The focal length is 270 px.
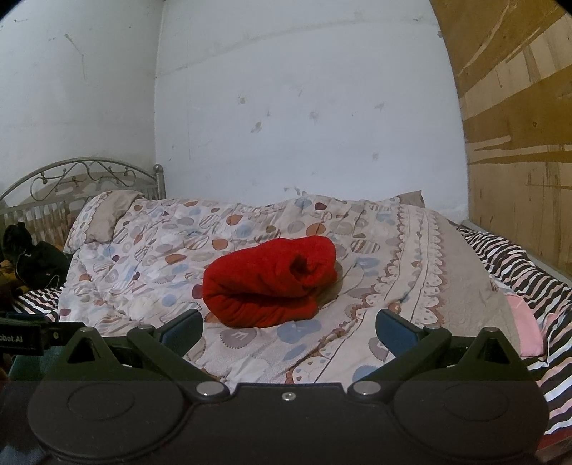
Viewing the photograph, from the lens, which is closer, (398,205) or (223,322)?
(223,322)

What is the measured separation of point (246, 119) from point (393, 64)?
1.098 meters

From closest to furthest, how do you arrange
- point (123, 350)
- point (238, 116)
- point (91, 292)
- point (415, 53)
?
point (123, 350) → point (91, 292) → point (415, 53) → point (238, 116)

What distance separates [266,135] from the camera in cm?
174.1

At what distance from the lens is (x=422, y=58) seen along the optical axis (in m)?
1.274

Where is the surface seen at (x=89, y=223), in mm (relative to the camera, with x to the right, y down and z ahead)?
(-893, -104, 946)

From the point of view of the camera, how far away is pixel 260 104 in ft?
5.556

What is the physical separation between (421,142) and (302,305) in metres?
1.511

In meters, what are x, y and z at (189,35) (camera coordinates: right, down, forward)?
(-0.883, -1.870, 1.686)

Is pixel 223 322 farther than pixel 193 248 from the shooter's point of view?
No

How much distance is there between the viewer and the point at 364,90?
1.467 metres

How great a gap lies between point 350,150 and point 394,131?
315 millimetres

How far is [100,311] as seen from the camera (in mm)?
481

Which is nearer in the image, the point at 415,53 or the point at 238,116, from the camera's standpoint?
the point at 415,53

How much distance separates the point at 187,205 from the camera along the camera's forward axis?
1.092 m

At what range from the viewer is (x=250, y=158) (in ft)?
5.964

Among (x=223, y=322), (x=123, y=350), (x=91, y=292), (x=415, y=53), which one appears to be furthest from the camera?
(x=415, y=53)

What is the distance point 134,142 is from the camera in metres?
1.773

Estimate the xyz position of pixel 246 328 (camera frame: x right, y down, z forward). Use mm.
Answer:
(-66, 126, 397)

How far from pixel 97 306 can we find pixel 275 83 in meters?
1.738

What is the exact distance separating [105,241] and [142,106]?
1.532 metres

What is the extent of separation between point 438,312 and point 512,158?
3.196 ft

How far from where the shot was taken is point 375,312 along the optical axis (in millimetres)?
371
